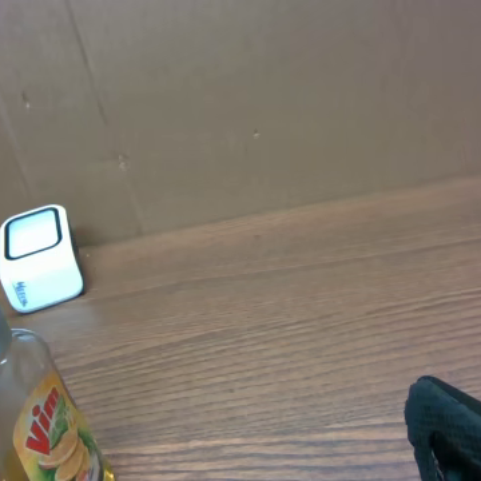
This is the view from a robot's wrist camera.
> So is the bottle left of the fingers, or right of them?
left
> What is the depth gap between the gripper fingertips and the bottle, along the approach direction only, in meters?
0.085
